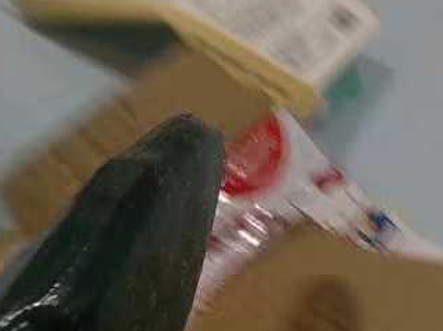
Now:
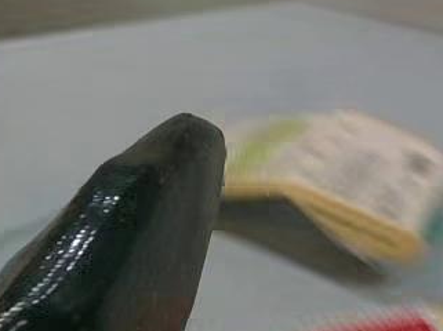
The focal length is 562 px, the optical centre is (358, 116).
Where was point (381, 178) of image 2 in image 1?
[292, 24]
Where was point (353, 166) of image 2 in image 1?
[261, 6]
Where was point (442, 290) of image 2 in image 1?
[333, 154]
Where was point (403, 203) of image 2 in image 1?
[312, 55]
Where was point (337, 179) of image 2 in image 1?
[236, 16]
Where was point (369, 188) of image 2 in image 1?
[273, 32]
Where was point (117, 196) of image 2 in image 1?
on the gripper
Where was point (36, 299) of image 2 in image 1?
on the gripper
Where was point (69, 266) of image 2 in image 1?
on the gripper
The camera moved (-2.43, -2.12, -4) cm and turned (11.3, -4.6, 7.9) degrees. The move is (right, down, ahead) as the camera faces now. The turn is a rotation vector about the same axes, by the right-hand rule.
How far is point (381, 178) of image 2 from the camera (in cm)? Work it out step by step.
Match in image 1: (292, 24)
Lens distortion: small
With the camera's turn undone = (292, 24) rotated by (-11.3, 4.6, -7.9) degrees = (334, 142)
Parallax in x = 334 - 381 = -47 px
Pixels from centre = 334 - 358 = -24 px
Depth = (focal length * move right - pixels from centre * move ahead) / parallax = (562 * (-2.43) - (-24) * (-4)) / (-47) = (-1365.66 - 96) / (-47) = -1461.66 / (-47) = 31.1 cm
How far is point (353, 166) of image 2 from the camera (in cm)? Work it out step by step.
Match in image 1: (261, 6)
Lens distortion: small
With the camera's turn undone = (261, 6) rotated by (-11.3, 4.6, -7.9) degrees = (302, 129)
Parallax in x = 302 - 353 = -51 px
Pixels from centre = 302 - 358 = -56 px
Depth = (focal length * move right - pixels from centre * move ahead) / parallax = (562 * (-2.43) - (-56) * (-4)) / (-51) = (-1365.66 - 224) / (-51) = -1589.66 / (-51) = 31.2 cm
